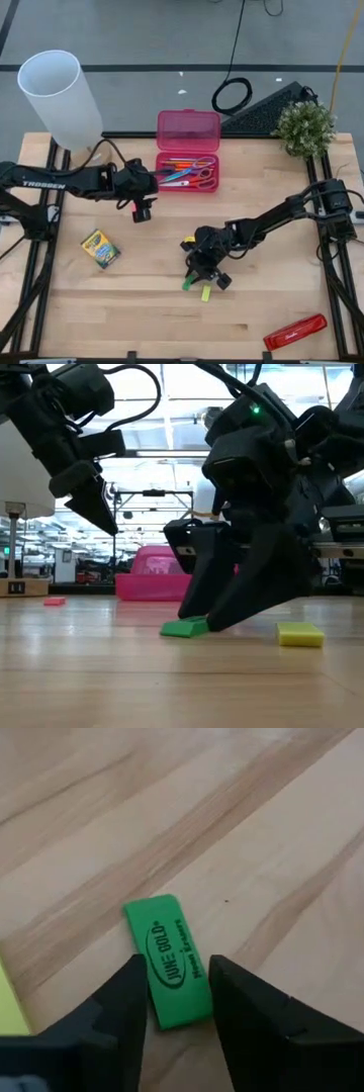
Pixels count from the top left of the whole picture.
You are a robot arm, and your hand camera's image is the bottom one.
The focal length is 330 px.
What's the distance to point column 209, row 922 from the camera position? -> 12.3 centimeters.
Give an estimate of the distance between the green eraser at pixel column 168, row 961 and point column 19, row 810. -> Looks like 9.6 centimeters.
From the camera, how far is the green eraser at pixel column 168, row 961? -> Maybe 10.6 centimeters.
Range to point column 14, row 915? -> About 11.2 centimeters.
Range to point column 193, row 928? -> Its depth is about 12.0 centimeters.
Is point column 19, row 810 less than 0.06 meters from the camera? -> No
